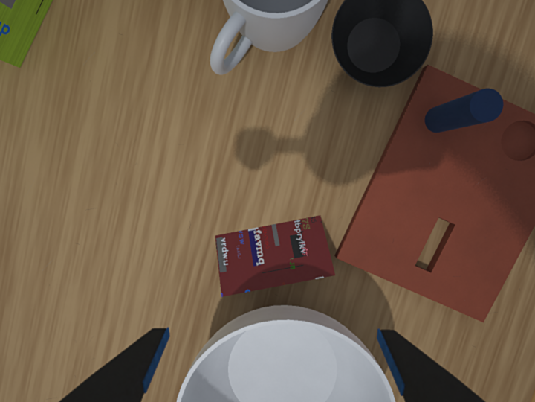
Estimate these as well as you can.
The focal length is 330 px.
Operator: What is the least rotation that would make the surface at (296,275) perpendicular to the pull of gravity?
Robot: 29°
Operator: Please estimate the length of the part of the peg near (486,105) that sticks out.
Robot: 6.7 cm
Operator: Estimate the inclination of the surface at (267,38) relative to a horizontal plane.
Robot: 87°
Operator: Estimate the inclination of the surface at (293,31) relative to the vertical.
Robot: 2°
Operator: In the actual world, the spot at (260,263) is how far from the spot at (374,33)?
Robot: 22.7 cm
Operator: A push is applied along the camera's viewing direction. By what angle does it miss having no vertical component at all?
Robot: 84°
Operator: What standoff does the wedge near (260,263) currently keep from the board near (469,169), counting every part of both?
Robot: 0.6 cm
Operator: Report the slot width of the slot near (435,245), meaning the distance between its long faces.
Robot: 1.7 cm
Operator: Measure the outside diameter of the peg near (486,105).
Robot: 2.3 cm
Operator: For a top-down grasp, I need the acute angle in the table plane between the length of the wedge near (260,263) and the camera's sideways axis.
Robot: 11°
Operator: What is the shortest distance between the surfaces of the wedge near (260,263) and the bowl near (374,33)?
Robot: 12.0 cm
